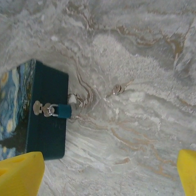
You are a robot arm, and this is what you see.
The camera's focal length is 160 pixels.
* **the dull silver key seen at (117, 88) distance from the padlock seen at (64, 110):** 106 millimetres
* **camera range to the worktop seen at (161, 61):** 211 millimetres
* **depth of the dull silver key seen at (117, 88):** 248 millimetres
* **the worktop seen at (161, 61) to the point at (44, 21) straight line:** 366 millimetres
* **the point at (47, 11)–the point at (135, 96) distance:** 374 millimetres
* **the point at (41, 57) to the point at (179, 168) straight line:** 403 millimetres
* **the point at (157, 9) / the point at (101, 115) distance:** 182 millimetres
